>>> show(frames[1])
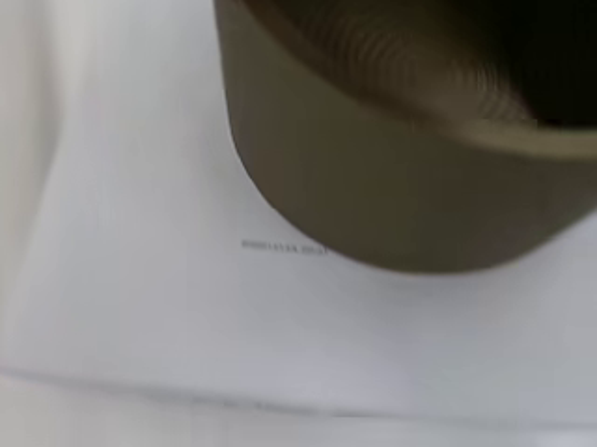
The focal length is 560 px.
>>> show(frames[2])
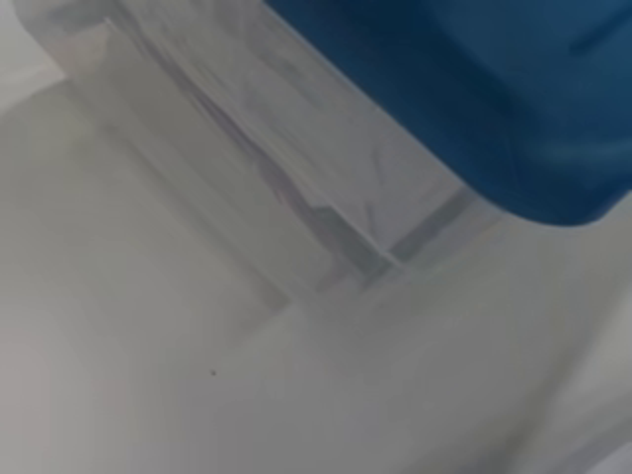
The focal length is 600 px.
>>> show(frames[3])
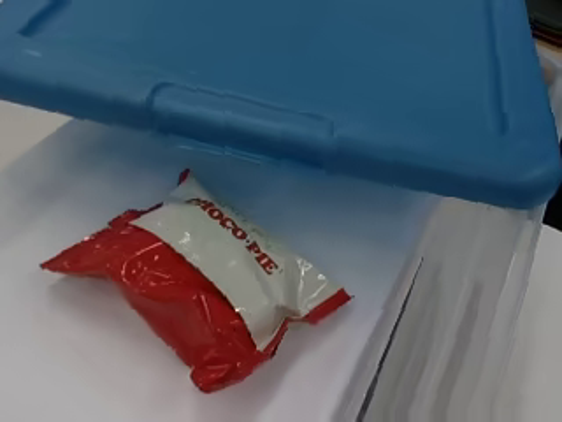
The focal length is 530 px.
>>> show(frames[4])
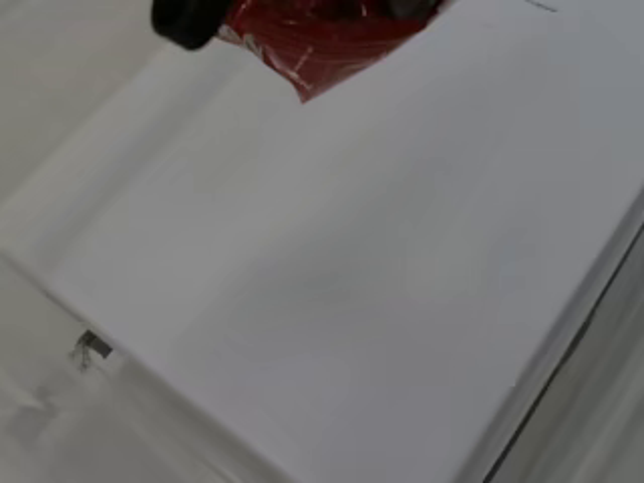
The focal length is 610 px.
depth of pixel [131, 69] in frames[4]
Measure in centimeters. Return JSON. {"result_cm": 49.6}
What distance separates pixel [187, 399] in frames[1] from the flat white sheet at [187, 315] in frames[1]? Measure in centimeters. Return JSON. {"result_cm": 3.5}
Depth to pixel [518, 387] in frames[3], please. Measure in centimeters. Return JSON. {"result_cm": 40.8}
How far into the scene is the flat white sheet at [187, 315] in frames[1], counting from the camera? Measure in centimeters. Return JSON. {"result_cm": 24.5}
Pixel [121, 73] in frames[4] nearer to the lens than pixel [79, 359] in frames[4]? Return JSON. {"result": false}
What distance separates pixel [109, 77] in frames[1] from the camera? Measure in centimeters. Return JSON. {"result_cm": 29.2}
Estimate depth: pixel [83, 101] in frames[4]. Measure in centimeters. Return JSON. {"result_cm": 48.6}
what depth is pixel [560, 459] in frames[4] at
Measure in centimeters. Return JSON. {"result_cm": 34.2}
